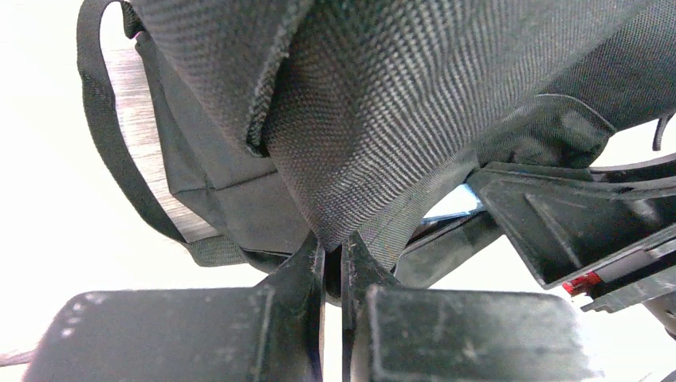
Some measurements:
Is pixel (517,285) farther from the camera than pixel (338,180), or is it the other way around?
pixel (517,285)
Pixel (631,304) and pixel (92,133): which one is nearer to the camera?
pixel (631,304)
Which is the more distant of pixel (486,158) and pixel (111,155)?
pixel (111,155)
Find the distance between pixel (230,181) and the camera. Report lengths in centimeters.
21.2 cm
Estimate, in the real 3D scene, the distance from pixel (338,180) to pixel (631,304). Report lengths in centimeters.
17.8 cm
